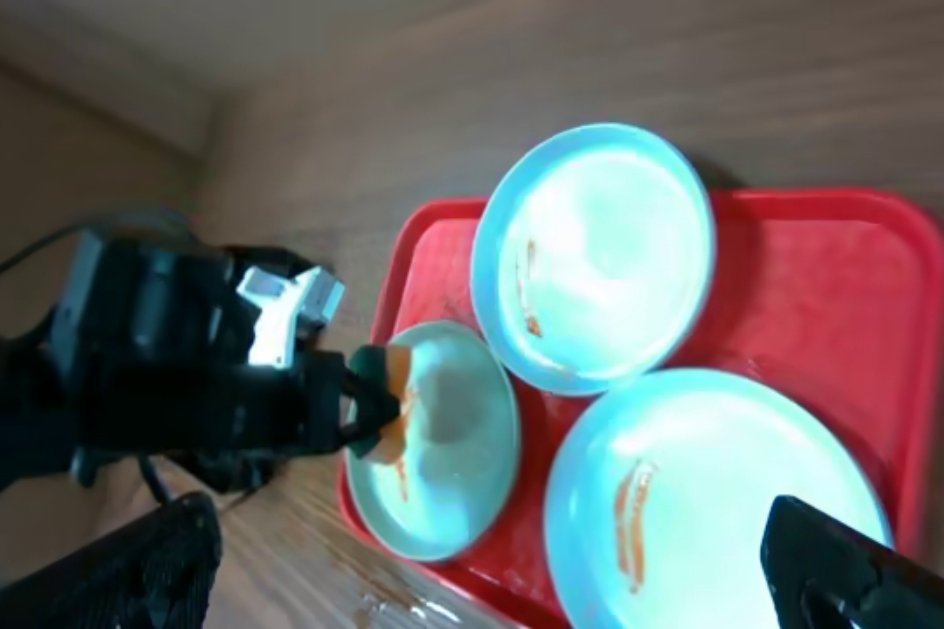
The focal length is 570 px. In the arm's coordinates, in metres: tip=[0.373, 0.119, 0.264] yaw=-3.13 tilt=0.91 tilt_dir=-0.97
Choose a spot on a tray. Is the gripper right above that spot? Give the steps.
Tray: at (824, 322)
Spot straight below the gripper: (783, 496)
Gap right in the picture ~ 0.033 m
Gap up in the picture ~ 0.092 m
Picture right, in the arm's axes = (cos(yaw), sin(yaw)) = (cos(-3.13), sin(-3.13)) = (-1.000, -0.012)
Picture up, in the arm's axes = (-sin(yaw), cos(yaw)) = (0.012, -1.000)
Move = gap right * picture right + gap up * picture up = 0.033 * (-1.000, -0.012) + 0.092 * (0.012, -1.000) = (-0.032, -0.092) m
Target = tip + move = (0.373, 0.119) + (-0.032, -0.092) = (0.341, 0.027) m
Distance to move = sqrt((-0.032)**2 + (-0.092)**2) = 0.097 m
Lined up (within 0.02 m)? 0.097 >= 0.02, so no
